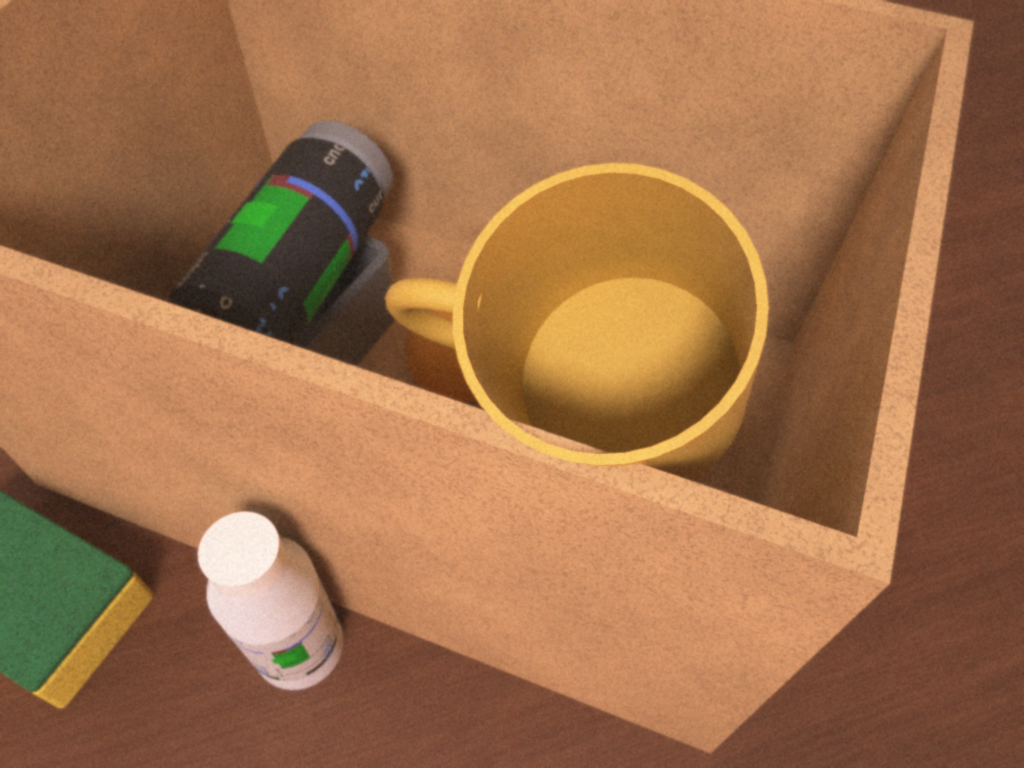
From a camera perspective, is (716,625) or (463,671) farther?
(463,671)

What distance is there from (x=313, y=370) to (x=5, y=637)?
0.25 metres

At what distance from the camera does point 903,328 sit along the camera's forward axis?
0.876 feet

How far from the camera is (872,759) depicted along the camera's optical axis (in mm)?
404

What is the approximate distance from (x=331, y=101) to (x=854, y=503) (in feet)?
1.30

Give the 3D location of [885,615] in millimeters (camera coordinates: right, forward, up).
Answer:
(191, 442, -119)

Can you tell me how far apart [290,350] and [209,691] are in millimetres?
237

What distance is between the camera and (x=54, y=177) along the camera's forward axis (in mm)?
405

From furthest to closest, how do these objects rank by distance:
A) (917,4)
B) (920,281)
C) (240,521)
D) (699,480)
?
(917,4)
(699,480)
(240,521)
(920,281)

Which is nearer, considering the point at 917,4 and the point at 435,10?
the point at 435,10

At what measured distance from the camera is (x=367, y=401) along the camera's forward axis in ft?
0.82

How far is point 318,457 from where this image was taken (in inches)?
11.63

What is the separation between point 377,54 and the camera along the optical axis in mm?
475

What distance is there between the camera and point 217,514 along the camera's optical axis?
393 millimetres

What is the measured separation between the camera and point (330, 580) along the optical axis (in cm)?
41.1

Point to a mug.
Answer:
(606, 317)

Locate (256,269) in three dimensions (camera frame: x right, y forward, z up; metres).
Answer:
(-0.121, 0.409, 0.054)

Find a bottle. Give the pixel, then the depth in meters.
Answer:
(270, 601), 0.339 meters

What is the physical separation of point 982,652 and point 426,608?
0.918ft
